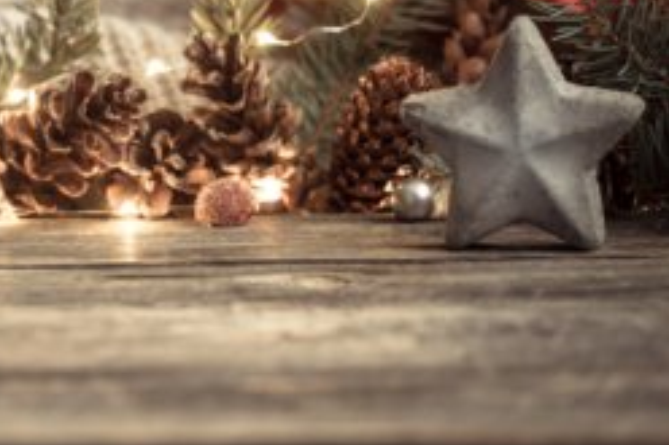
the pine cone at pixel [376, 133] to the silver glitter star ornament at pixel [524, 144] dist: 10cm
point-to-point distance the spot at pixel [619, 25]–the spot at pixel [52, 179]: 21cm
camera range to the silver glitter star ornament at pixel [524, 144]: 72cm
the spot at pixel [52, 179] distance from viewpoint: 82cm
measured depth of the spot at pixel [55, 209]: 84cm
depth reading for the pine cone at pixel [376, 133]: 82cm
